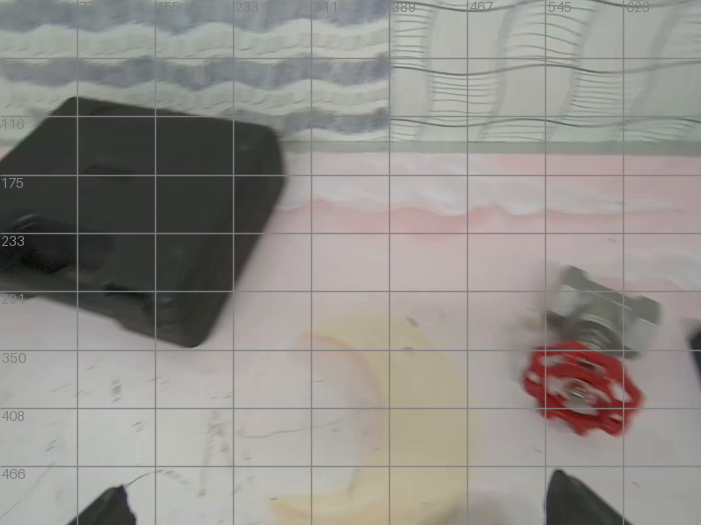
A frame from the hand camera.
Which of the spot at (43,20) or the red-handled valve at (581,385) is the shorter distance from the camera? The red-handled valve at (581,385).
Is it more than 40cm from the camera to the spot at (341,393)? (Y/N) N.
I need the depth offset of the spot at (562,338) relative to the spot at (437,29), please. -7cm.
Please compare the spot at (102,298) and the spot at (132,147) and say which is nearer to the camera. The spot at (102,298).
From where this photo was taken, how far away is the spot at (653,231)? 39cm.
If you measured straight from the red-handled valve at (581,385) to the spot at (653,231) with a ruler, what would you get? 20cm.
